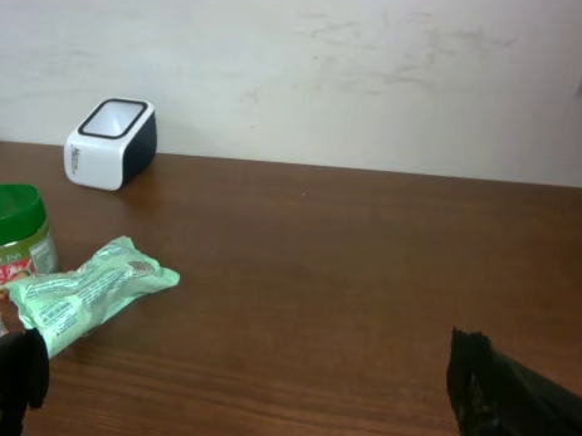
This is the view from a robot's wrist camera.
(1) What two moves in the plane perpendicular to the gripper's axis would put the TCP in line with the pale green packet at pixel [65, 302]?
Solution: Left by 12.5 cm and down by 11.3 cm
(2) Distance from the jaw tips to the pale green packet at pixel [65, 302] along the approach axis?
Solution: About 16.7 cm
